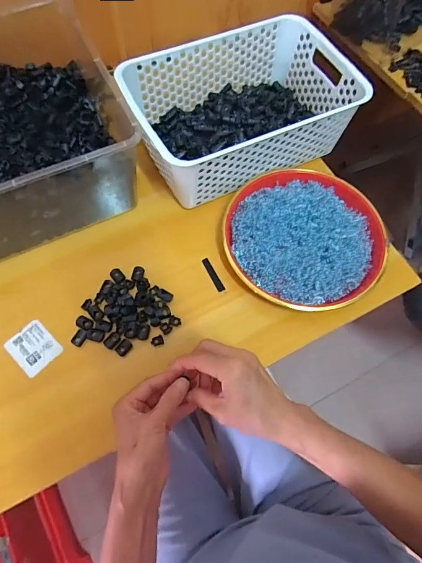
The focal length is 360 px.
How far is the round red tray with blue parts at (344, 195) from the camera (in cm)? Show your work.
Edge pixels: (222, 240), (388, 240)
Physical size ≈ 22.9 cm
Size in pixels = 388 - 222 = 166 px
Depth = focal length · physical size / size in pixels = 360 · 22.9 / 166 = 49.7 cm
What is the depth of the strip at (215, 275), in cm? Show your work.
Edge pixels: (203, 259), (222, 291)
Physical size ≈ 5.1 cm
Size in pixels = √((222 - 203)² + (291 - 259)²) = 37 px
Depth = focal length · physical size / size in pixels = 360 · 5.1 / 37 = 49.6 cm
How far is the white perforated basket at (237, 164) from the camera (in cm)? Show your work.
Edge pixels: (150, 158), (363, 75)
Physical size ≈ 33.5 cm
Size in pixels = √((363 - 150)² + (158 - 75)²) = 229 px
Depth = focal length · physical size / size in pixels = 360 · 33.5 / 229 = 52.7 cm
